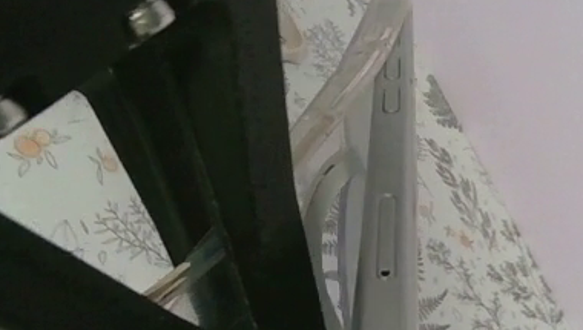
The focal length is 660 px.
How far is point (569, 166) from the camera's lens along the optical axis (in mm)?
501

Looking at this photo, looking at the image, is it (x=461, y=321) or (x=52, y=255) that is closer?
(x=52, y=255)

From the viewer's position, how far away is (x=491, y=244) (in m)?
0.52

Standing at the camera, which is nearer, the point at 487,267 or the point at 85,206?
the point at 85,206

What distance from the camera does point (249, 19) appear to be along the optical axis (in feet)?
0.28

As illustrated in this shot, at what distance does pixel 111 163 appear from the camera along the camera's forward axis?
0.39 metres

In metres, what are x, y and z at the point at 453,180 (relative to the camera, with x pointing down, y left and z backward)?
(0.013, -0.134, -0.532)

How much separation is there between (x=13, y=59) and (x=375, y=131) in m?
0.07

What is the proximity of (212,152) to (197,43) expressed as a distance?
0.60 inches

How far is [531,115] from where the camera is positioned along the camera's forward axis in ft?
1.71

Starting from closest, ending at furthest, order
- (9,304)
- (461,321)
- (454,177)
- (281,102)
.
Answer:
(9,304)
(281,102)
(461,321)
(454,177)

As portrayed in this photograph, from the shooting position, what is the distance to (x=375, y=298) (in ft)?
0.30

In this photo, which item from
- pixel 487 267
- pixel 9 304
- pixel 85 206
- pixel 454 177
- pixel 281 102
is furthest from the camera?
pixel 454 177

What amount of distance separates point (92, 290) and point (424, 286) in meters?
0.41

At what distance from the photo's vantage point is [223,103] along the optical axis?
0.299 ft

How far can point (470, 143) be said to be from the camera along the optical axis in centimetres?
56.8

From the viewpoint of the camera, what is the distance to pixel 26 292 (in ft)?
0.23

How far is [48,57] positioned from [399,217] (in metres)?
0.06

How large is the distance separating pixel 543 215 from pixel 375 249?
1.538ft

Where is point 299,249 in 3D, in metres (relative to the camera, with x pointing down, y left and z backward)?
(0.013, -0.002, -0.100)

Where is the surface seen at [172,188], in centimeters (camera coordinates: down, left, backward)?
(0.4, 1.9, -11.0)

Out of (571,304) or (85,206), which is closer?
(85,206)

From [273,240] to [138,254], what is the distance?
0.28 metres
